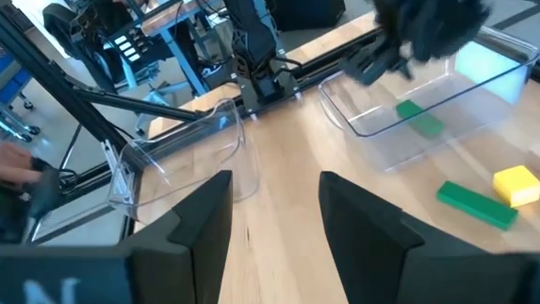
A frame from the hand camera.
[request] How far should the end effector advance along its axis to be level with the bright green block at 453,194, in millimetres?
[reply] 218 mm in the pointing direction.
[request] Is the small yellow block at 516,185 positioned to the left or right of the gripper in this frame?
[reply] Right, judging by the image.
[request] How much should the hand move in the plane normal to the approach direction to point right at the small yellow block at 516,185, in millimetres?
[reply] It's 287 mm right and 111 mm down in the gripper's frame.
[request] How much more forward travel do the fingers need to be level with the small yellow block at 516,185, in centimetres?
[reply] 19.2 cm from the fingertips.
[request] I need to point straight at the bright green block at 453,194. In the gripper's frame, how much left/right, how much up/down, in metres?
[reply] The in-plane displacement from the gripper axis to the bright green block at 453,194 amounts to 0.241 m right and 0.139 m down.
